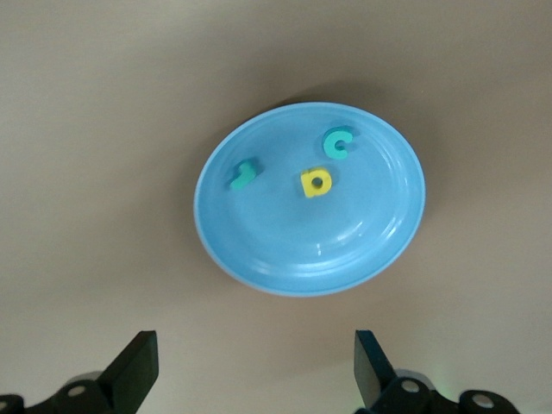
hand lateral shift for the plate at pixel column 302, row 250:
Right by 3 cm
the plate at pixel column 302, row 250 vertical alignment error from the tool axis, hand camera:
Up by 1 cm
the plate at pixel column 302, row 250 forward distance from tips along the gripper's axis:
16 cm
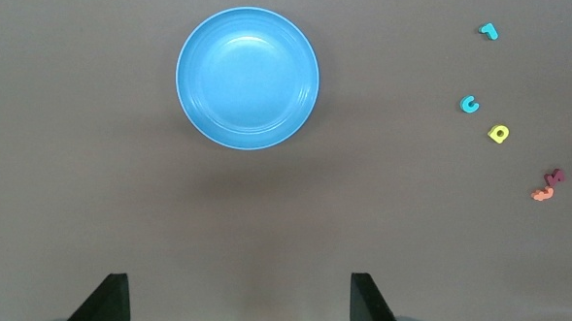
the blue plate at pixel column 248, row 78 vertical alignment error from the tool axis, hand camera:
Up by 12 cm
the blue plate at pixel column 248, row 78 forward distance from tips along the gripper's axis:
38 cm
